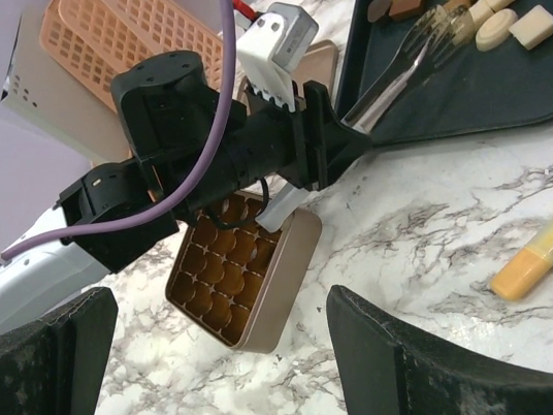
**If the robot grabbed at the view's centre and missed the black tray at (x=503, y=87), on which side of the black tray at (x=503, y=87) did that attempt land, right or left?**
left

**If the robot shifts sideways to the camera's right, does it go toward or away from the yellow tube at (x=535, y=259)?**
toward

